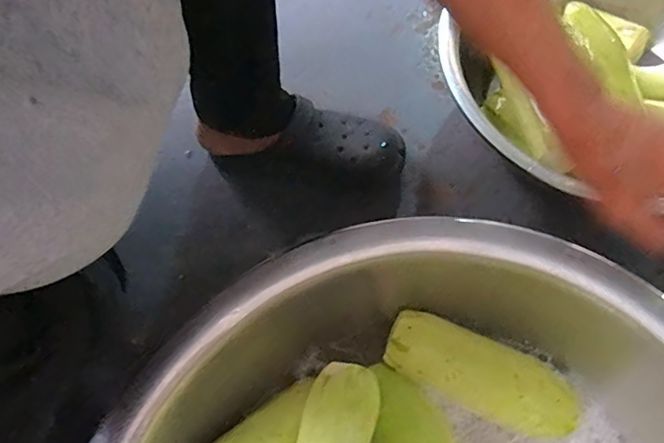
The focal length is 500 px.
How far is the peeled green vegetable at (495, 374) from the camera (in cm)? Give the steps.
Edges: (388, 336), (580, 418)
Real span ≈ 19.5 cm
Apparent span = √((580 - 388)² + (418 - 336)²) = 209 px
Depth = focal length · real span / apparent span = 500 · 19.5 / 209 = 46.7 cm
